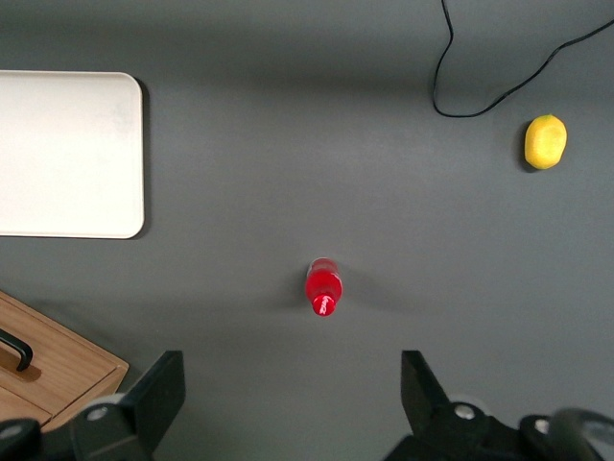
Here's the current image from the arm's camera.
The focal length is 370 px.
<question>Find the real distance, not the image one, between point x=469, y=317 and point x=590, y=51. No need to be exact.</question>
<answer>18 inches</answer>
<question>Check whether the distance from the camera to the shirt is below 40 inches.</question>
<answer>The camera can't see the shirt from here.</answer>
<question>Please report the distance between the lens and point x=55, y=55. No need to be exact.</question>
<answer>23 inches</answer>
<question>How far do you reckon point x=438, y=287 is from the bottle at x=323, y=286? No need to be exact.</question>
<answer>10 inches</answer>
